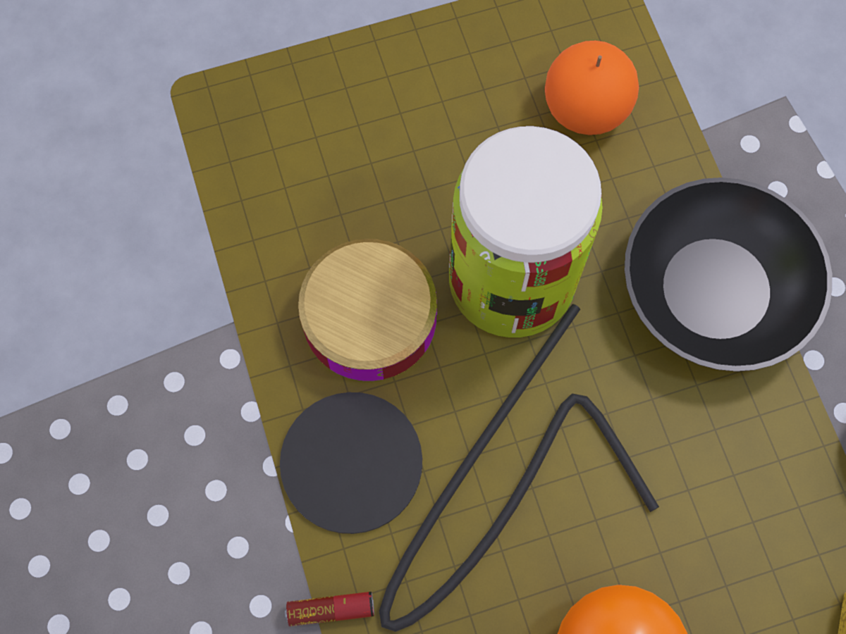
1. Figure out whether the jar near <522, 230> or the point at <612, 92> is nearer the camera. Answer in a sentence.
The closer one is the jar near <522, 230>.
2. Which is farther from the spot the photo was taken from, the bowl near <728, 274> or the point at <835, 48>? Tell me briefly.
Probably the point at <835, 48>.
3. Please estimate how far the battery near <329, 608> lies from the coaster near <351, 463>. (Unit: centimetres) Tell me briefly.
Somewhere around 8.8 cm.
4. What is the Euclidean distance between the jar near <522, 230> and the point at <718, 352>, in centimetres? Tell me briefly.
Straight line: 18.5 cm.
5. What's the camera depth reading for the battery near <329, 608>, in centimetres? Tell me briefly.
66.0 cm or so.
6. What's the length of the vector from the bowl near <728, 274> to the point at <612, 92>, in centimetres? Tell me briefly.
Approximately 13.8 cm.
